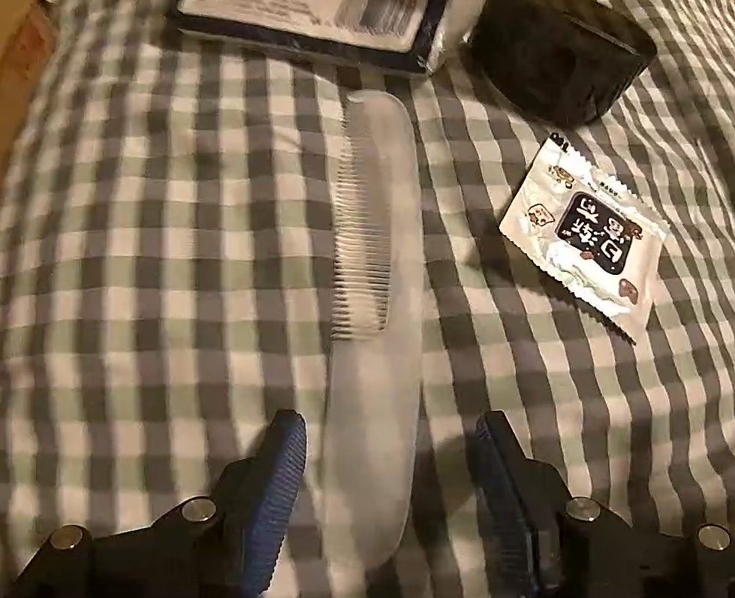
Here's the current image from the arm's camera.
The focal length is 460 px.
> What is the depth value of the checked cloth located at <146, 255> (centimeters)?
13.0 cm.
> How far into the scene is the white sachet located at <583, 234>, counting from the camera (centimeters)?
14.6 cm.
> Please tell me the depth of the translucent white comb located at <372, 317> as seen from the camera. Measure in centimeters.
13.0 cm.
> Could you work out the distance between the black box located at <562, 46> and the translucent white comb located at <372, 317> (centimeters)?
11.9 cm.
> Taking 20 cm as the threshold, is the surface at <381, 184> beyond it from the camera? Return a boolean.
False
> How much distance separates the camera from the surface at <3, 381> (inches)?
4.4 in.
